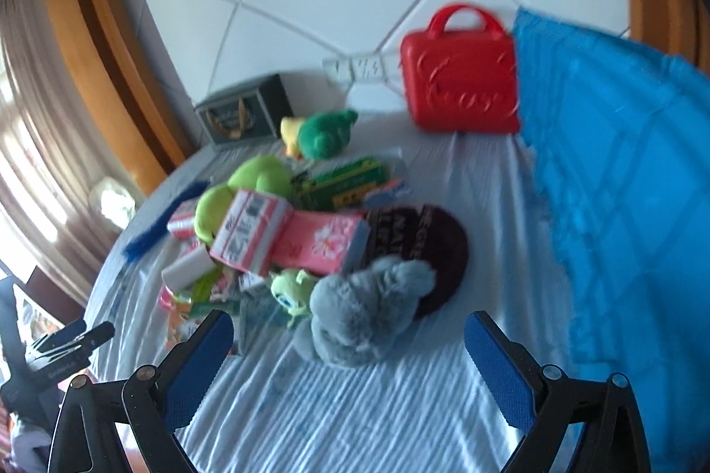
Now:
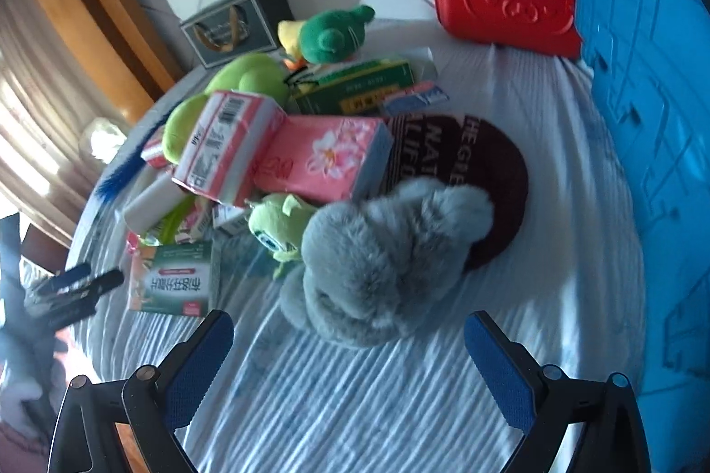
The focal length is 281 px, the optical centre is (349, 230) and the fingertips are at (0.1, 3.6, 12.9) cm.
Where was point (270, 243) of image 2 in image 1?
[286, 302]
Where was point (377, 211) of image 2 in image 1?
[356, 279]
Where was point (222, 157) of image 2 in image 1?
[250, 241]
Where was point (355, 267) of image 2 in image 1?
[344, 312]
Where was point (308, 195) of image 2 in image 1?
[313, 269]
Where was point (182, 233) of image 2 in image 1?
[215, 294]
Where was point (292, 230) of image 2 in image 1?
[303, 293]
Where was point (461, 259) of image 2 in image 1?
[412, 307]
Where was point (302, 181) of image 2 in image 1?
[308, 260]
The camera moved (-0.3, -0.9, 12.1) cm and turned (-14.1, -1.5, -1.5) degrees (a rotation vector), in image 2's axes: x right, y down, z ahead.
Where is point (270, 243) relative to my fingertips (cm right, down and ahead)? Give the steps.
Same point in image 1: (286, 302)
Lens distortion: too large to triangulate
Estimated depth ≈ 25.0 cm
Right of the camera ≈ -7.3 cm
Down from the camera ≈ 1.1 cm
Offset = (right, down, depth) - fingertips = (-7.3, 1.1, 25.0) - (0.1, 3.6, 12.9) = (-7.4, -2.5, 12.1) cm
Between the fingers? no
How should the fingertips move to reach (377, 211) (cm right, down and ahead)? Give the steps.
Same point in image 1: (356, 279)
Lens distortion: small
Corrected for the turn = (356, 279) rotated by (14.1, 1.5, 1.5) degrees = (363, 210)
Disparity in x = 363 - 377 = -14 px
Pixels from centre = 363 - 349 = 14 px
Depth = (focal length × move right - pixels from centre × move ahead) / disparity = (281 × (-0.3) - 14 × 12.1) / (-14) = (-84.3 - 169.4) / (-14) = -253.7 / (-14) = 18.1 cm
Right of the camera = (x - centre x) × depth / focal length = (377 - 349) × 18.1 / 281 = 1.8 cm
Down from the camera = (y - centre y) × depth / focal length = (211 - 230) × 18.1 / 281 = -1.2 cm
Offset = (right, down, depth) - fingertips = (1.8, -1.2, 18.1) - (0.1, 3.6, 12.9) = (1.7, -4.8, 5.2) cm
Between the fingers? no
